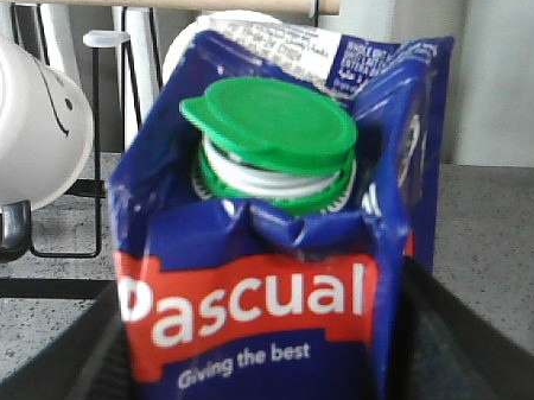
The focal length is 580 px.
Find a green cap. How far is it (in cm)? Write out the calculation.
Location: (284, 127)
Opposite edges: (182, 102), (353, 144)
Span in pixels = √((353 - 182)² + (144 - 102)²) = 176 px
Actual span ≈ 2.9 cm
Distance = focal length · actual span / span in pixels = 580 · 2.9 / 176 = 9.6 cm
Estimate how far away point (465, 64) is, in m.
0.53
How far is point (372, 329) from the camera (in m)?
0.09
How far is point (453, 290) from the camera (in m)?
0.38
